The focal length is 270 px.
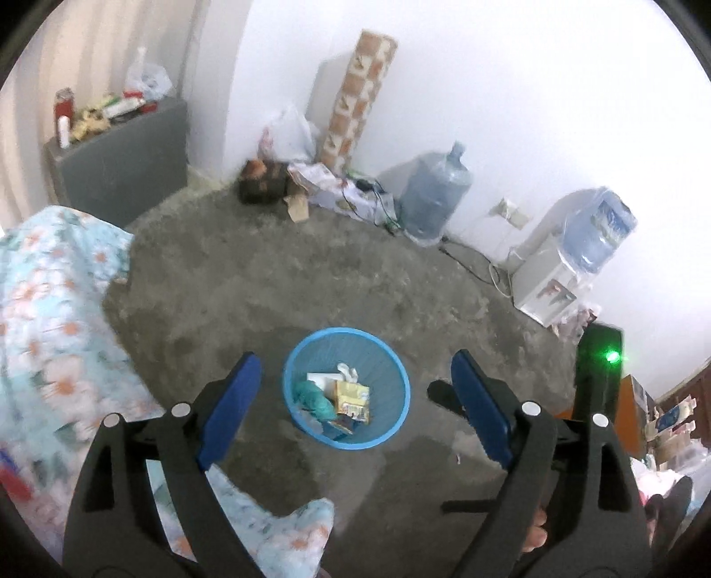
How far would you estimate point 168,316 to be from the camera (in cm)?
64.6

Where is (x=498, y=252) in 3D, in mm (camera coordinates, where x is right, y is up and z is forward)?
(771, 168, 1344)

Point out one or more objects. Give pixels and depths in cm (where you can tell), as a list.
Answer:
- crumpled teal plastic bag [317,396]: 54.9 cm
- floral blue cover [49,311]
- dispenser [551,285]: 103.7 cm
- grey cabinet [120,156]
- round blue mesh trash basket [391,365]
- yellow snack wrapper [352,397]: 56.8 cm

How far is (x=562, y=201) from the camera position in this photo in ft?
3.298

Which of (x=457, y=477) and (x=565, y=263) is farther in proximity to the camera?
(x=565, y=263)

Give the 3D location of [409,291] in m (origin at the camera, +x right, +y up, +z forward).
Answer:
(0.201, -0.032, 1.017)

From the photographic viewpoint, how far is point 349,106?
100.3cm

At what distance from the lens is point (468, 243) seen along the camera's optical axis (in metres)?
1.391

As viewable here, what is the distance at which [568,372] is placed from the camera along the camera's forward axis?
1.043 meters

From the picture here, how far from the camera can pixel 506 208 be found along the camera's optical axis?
46.01 inches

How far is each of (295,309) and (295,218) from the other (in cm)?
42.8

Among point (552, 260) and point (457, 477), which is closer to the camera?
point (457, 477)

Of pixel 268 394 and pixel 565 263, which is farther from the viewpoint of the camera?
pixel 565 263

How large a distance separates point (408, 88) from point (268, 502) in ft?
5.102

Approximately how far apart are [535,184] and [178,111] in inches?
60.74

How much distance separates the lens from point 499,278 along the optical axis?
130.4 centimetres

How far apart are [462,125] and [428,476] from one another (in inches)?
52.84

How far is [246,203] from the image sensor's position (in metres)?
1.040
